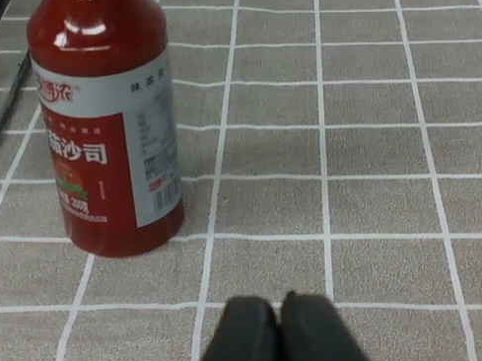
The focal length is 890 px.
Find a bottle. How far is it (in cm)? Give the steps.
Pixel: (96, 24)
Edges: (29, 39), (164, 16)
Apparent span = sqrt((164 - 29)**2 + (39 - 16)**2) = 137 px
Real span ~ 4.9 cm
Depth = focal length * real span / apparent span = 890 * 4.9 / 137 = 31.8 cm
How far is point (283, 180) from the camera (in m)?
0.404
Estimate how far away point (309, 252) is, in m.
0.365
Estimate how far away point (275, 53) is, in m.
0.496
